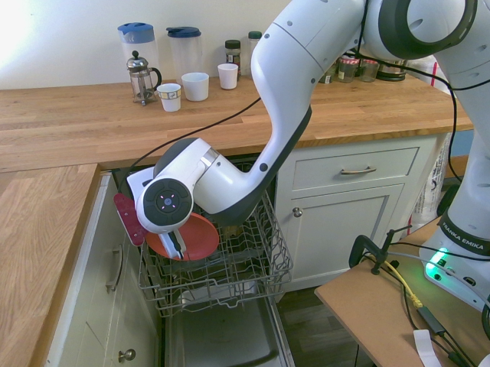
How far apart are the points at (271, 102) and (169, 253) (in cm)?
35.5
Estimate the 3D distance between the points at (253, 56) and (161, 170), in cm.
22.8
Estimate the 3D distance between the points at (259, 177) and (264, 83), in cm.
15.0
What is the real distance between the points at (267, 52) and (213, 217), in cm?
28.4
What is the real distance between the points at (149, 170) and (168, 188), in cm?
16.9
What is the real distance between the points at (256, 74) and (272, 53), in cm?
3.8
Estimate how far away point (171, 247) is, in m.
0.59
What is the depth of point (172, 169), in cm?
46.4
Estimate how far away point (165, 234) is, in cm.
59.6
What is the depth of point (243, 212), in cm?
51.4
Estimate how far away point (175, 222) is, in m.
0.45
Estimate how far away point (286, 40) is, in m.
0.40
